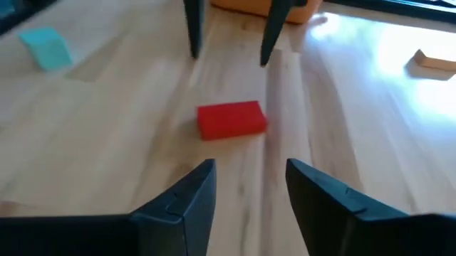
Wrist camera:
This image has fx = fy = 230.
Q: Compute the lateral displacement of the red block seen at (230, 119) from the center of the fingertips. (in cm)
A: Probably 1.3 centimetres to the left.
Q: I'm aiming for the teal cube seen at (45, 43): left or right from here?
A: Pretty sure it's left.
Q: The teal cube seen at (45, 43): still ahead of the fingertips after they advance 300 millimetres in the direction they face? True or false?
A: false
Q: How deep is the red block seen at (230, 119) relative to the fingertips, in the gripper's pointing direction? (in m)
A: About 0.103 metres along the axis.
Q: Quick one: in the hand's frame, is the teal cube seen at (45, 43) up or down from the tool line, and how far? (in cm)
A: You'd move 5.5 centimetres up.
